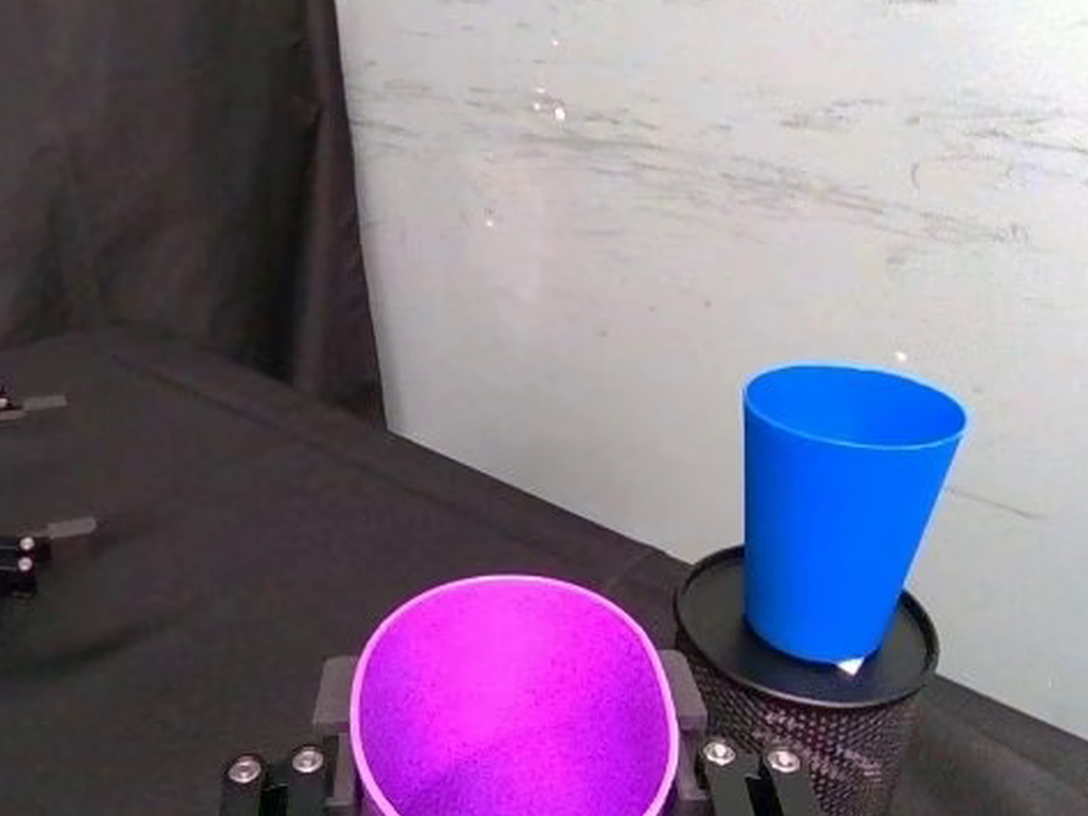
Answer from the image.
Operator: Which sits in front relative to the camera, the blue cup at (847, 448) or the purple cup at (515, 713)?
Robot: The purple cup.
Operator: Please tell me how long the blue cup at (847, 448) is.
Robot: 9.3cm.
